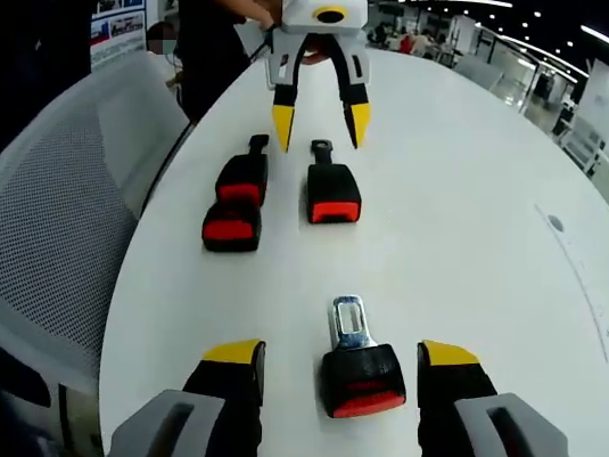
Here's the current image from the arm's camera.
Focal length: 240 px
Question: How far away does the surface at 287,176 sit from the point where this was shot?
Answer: About 0.287 metres.

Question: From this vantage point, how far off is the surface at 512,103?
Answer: About 3.003 metres.

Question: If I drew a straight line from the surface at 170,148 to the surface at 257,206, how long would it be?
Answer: About 0.226 metres.

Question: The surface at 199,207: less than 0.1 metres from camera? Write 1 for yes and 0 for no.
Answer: 0

